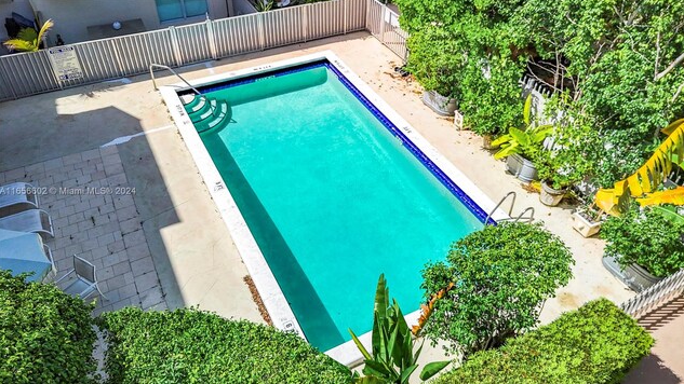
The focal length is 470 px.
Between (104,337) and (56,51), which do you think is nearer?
(104,337)

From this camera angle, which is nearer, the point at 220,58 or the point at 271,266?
the point at 271,266

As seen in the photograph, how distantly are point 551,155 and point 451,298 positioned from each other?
6.49m

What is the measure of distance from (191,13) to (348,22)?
275 inches

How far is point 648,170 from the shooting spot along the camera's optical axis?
851 centimetres

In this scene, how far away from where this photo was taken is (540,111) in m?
13.7

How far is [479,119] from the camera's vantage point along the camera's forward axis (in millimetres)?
13845

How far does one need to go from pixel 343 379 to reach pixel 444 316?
89.1 inches

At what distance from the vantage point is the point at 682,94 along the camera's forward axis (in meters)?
9.82

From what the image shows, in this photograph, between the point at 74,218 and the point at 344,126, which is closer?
the point at 74,218

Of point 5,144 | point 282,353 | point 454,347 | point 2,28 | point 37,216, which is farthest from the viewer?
point 2,28

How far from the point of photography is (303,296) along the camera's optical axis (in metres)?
11.5

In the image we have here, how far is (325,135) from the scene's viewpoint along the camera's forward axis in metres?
16.1

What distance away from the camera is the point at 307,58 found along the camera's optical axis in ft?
61.7

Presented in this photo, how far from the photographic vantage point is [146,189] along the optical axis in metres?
13.2

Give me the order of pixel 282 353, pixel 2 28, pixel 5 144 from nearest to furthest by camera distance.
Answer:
pixel 282 353 < pixel 5 144 < pixel 2 28

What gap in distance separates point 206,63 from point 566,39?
12943mm

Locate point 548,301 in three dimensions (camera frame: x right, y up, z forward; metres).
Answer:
(4.75, -2.52, 10.71)

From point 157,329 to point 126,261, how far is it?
4.87 meters

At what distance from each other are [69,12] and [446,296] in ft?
61.1

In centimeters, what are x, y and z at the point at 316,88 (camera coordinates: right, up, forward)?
(-101, 405, 1830)

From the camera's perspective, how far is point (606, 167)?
1134 centimetres

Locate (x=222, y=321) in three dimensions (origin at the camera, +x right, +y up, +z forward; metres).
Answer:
(-1.89, -2.05, 7.37)
